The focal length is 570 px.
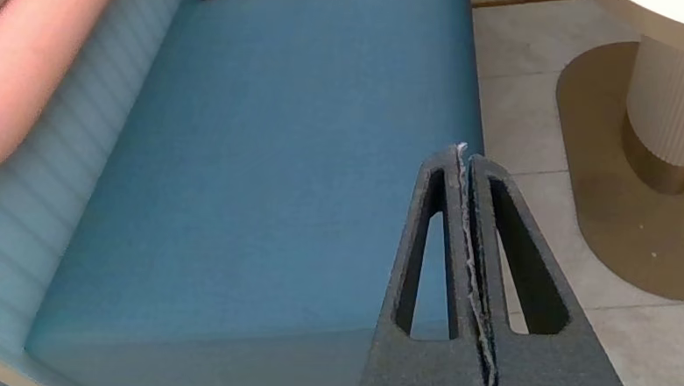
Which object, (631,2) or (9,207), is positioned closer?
(631,2)

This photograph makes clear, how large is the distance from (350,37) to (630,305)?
26.75 inches

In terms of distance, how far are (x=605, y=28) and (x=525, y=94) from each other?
1.083 feet

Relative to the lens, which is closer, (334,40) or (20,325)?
(20,325)

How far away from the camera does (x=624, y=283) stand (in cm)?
100.4

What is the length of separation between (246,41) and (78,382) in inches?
21.27

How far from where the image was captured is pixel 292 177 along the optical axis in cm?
71.5

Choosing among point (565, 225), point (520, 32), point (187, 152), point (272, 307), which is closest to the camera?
point (272, 307)

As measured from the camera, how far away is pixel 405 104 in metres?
0.751

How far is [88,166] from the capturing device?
0.789m

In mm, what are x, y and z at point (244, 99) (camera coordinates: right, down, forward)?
(-136, -134, 835)

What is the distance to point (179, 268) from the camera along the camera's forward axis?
66.8 cm

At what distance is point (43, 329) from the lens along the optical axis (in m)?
0.673

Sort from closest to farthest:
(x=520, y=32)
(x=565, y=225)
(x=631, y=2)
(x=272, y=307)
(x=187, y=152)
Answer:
1. (x=631, y=2)
2. (x=272, y=307)
3. (x=187, y=152)
4. (x=565, y=225)
5. (x=520, y=32)

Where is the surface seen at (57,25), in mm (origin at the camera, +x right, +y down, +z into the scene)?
(-329, -195, 700)

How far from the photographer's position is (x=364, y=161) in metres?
0.705

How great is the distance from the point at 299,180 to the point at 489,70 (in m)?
0.892

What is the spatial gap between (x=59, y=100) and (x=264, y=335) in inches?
16.09

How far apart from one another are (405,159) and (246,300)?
247 mm

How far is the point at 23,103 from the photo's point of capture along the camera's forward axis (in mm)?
642

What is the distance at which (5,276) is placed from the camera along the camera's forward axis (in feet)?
2.157

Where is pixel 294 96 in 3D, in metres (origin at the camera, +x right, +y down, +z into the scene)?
(-0.064, -0.136, 0.811)

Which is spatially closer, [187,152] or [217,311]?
[217,311]
